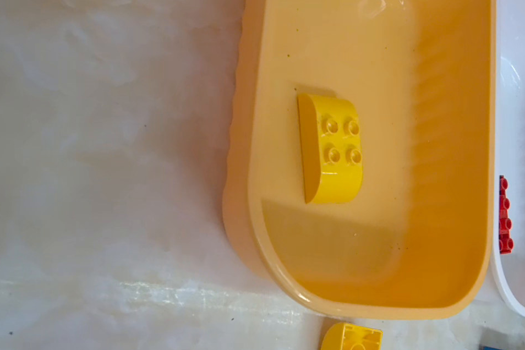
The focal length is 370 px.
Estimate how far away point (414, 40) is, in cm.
28.9
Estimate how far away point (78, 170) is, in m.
0.168
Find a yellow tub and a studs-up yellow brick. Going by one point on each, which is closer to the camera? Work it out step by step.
Yellow tub: pixel (368, 20), depth ≈ 26.9 cm
Studs-up yellow brick: pixel (331, 146), depth ≈ 21.8 cm
Compare the depths: 21.8 < 26.9
Closer: studs-up yellow brick
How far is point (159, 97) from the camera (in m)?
0.190
